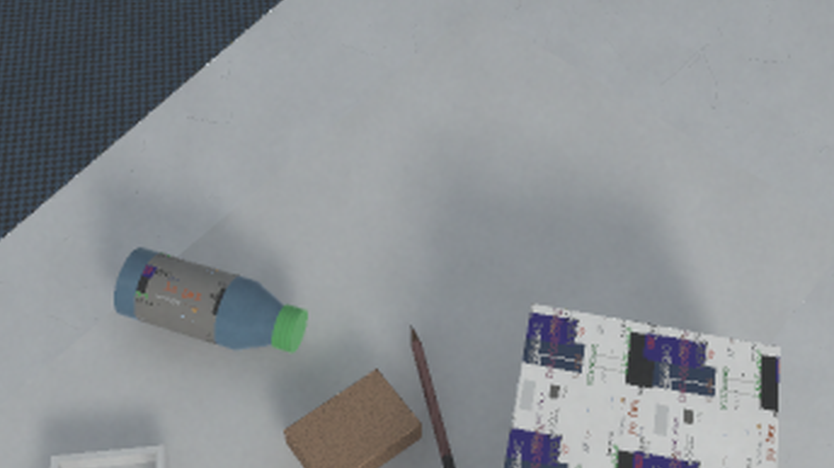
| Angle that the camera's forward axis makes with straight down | 34° |
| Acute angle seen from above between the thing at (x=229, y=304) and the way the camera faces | 71° |
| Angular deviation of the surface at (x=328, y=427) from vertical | 90° |
